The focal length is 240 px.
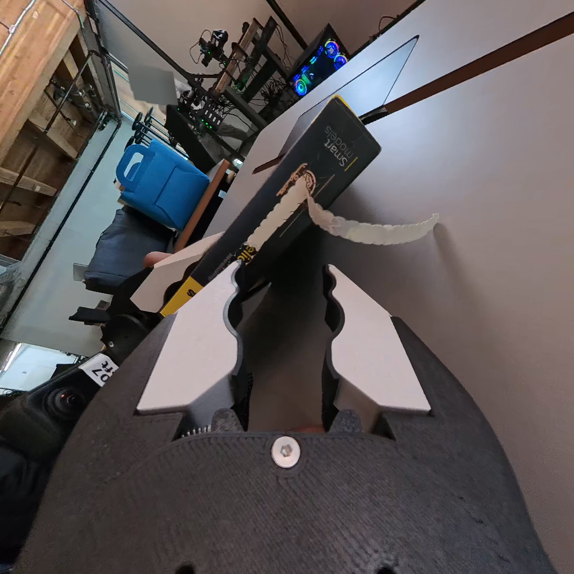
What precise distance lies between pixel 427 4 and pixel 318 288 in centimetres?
36.8

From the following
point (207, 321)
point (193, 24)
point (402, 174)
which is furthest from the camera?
point (193, 24)

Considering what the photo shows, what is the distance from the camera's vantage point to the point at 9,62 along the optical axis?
122.65 inches

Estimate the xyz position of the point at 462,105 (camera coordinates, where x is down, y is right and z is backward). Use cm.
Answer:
(-13.6, 13.2, -18.1)

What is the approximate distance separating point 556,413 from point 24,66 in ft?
18.288

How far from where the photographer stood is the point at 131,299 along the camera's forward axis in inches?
7.94

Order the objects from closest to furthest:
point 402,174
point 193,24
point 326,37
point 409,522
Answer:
point 409,522, point 402,174, point 326,37, point 193,24

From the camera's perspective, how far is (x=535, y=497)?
3.30 inches

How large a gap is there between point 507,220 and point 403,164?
0.339 feet

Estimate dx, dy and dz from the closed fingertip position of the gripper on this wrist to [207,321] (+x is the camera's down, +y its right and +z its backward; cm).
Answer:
(2.8, -2.8, 6.4)

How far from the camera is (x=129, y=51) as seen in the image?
3.819 m

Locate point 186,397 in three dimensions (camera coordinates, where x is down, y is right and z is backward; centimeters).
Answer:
(2.9, -2.7, -6.4)

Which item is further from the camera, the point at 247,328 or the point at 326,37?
the point at 326,37

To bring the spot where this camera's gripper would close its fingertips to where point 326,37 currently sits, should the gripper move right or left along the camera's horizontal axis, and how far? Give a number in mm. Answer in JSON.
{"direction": "right", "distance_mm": 304}

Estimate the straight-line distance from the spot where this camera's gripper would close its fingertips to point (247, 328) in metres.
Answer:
0.153

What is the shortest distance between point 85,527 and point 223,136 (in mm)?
4338

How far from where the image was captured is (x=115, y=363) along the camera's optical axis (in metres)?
0.223

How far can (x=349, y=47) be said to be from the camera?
7.728 feet

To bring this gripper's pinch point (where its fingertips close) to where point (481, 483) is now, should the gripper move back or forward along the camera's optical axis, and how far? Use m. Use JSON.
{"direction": "back", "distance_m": 0.103}

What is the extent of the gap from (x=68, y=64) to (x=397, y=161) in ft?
23.067

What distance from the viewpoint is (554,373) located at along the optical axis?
3.64 inches

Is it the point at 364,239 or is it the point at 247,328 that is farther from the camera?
the point at 247,328

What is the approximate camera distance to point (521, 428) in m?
0.093

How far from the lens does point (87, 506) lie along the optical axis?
45mm

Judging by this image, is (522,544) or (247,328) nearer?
(522,544)

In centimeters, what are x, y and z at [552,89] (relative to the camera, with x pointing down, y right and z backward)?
(-11.2, 15.1, -13.7)

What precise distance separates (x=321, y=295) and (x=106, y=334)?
19.7 centimetres
